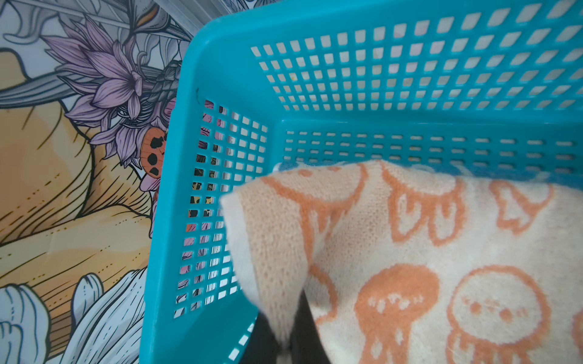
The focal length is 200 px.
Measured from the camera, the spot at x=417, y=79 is 14.3cm away.
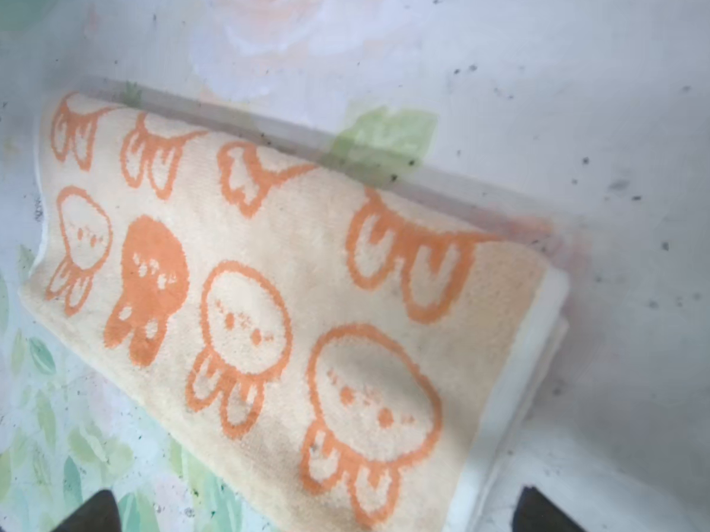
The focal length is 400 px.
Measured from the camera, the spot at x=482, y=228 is 13.2cm away.
